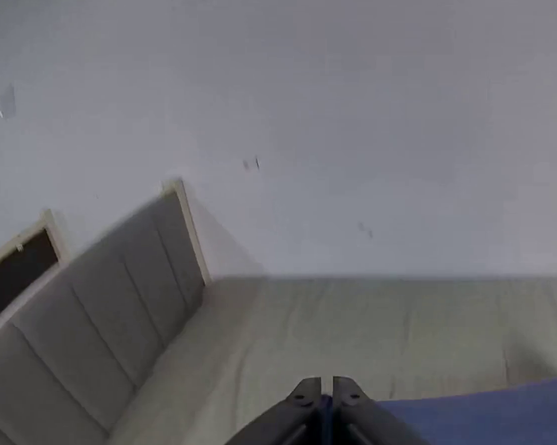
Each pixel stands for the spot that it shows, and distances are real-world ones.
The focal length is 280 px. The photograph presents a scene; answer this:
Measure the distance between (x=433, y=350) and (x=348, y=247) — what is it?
16.39 inches

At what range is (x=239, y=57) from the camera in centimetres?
73.9

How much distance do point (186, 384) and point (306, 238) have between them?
1.842 feet

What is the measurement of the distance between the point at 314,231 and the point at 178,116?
0.574 meters

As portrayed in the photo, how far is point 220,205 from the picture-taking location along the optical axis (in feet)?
3.106

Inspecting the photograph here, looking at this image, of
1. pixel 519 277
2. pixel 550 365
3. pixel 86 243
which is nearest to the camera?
pixel 550 365

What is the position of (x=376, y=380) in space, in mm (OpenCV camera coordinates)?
(206, 342, 527)

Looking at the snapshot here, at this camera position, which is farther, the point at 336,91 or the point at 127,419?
the point at 336,91

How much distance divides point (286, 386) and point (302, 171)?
0.580m

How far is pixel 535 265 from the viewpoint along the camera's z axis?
2.309 feet

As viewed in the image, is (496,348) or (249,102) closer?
(496,348)

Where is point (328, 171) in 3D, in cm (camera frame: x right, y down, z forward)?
(14.1, -14.9, 80.8)

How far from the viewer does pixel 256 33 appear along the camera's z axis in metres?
0.699

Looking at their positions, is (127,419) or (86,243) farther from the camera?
(86,243)

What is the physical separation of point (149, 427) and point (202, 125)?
832 millimetres

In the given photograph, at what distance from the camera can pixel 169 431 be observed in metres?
0.486

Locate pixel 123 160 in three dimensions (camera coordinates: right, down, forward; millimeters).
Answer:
(-581, -243, 975)

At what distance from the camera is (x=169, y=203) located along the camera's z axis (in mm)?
865

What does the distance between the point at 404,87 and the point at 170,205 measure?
29.74 inches

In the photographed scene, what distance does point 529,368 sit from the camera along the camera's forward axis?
42.1 cm

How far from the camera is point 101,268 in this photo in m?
0.586

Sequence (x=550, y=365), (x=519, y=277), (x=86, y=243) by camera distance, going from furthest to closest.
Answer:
(x=86, y=243) > (x=519, y=277) > (x=550, y=365)

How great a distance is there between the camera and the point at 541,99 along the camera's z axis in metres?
0.527
